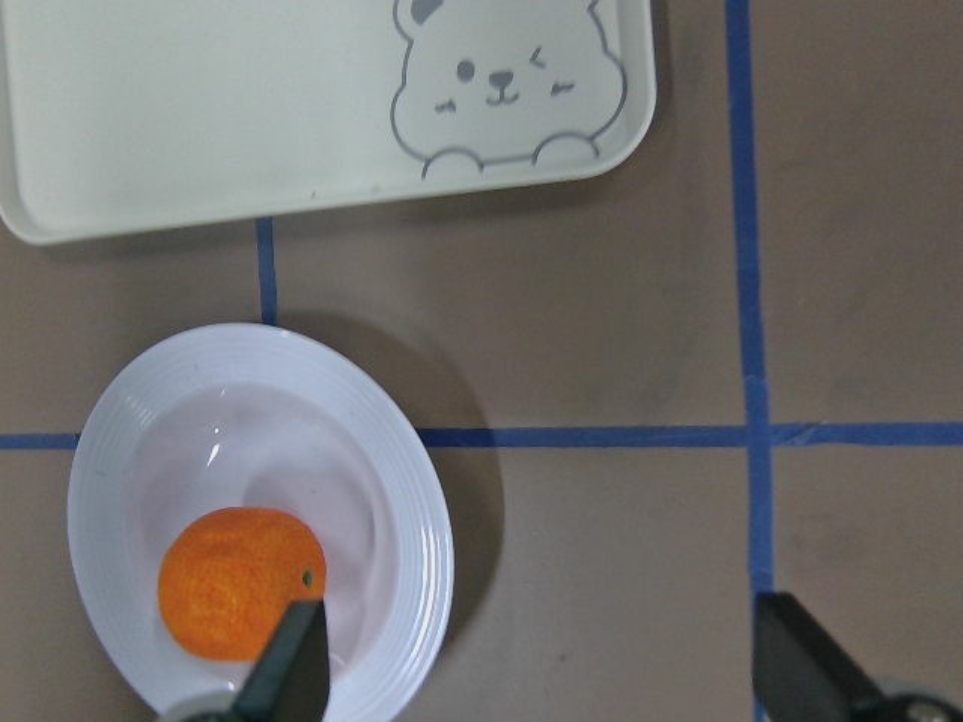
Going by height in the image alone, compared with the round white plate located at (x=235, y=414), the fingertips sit lower.
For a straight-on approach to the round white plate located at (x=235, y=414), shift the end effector 14 centimeters left and 1 centimeter up.
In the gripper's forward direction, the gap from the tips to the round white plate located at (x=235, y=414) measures 21 centimeters.
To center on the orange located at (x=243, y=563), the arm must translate left.
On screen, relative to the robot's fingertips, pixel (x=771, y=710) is lower.
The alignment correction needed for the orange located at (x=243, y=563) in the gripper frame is 12 centimeters left and 5 centimeters down.
